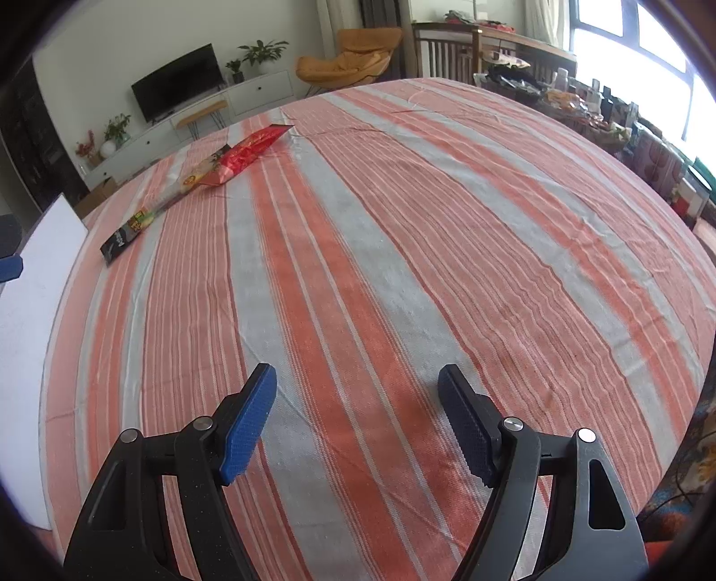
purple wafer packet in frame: No.
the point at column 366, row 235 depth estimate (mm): 180
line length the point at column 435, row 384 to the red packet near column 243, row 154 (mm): 296
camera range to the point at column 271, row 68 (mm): 1831
